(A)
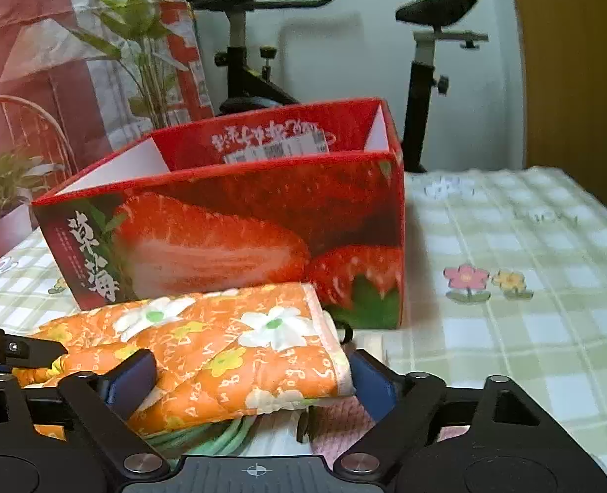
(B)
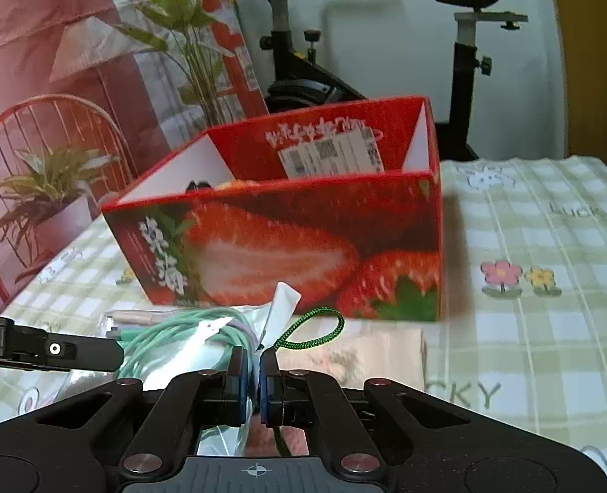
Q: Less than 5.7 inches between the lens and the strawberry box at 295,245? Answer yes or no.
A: No
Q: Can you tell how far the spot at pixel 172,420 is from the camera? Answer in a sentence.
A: From the look of it, the spot at pixel 172,420 is 2.6 inches from the camera.
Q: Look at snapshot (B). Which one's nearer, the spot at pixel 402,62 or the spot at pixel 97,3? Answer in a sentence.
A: Of the spot at pixel 402,62 and the spot at pixel 97,3, the one in front from the camera's view is the spot at pixel 97,3.
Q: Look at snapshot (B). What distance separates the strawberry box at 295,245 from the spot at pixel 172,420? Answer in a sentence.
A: From the strawberry box at 295,245 to the spot at pixel 172,420 it is 8.5 inches.
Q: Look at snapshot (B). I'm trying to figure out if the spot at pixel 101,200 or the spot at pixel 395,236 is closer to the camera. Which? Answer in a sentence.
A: In the depth comparison of the spot at pixel 101,200 and the spot at pixel 395,236, the closer one is the spot at pixel 395,236.
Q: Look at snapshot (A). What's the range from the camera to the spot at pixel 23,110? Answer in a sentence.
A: The photo places the spot at pixel 23,110 at a depth of 22.1 inches.
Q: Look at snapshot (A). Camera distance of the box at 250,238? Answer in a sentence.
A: The box at 250,238 sits 9.4 inches from the camera.
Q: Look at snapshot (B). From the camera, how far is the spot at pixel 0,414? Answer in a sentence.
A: The photo places the spot at pixel 0,414 at a depth of 10.9 inches.
